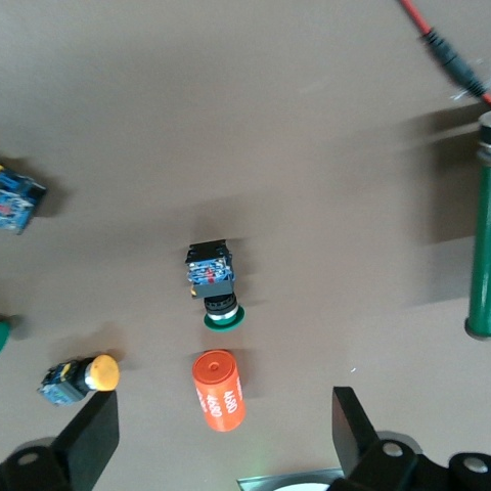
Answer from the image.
### How far forward until the jaws are level with the orange-capped button at (x=80, y=377)?
23.8 centimetres

### How far forward until the jaws are level with the green-capped button at (x=215, y=281)?
17.4 centimetres

### Is the gripper currently to the right of the green-capped button at (x=215, y=281), so that it must move left?
Yep

